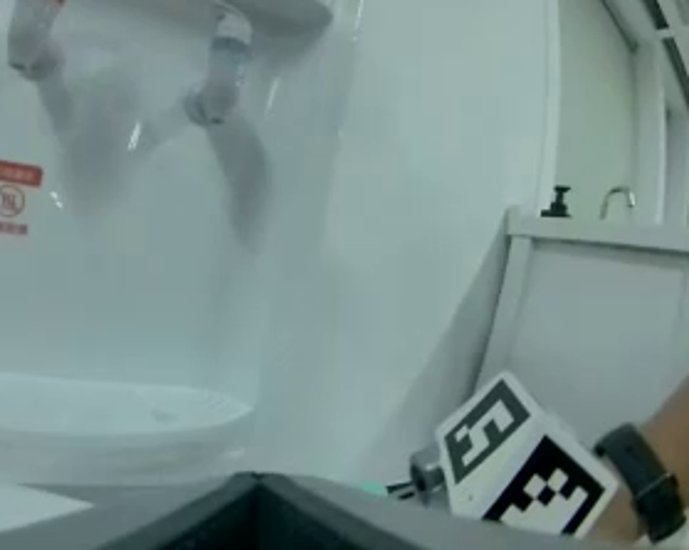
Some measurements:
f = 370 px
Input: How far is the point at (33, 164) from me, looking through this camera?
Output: 0.16 m
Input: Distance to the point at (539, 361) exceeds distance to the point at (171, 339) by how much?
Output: 0.62 m
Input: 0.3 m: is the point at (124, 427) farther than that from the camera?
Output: no
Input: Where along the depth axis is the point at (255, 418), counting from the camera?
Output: 0.24 m
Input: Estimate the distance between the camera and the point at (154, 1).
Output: 0.19 m
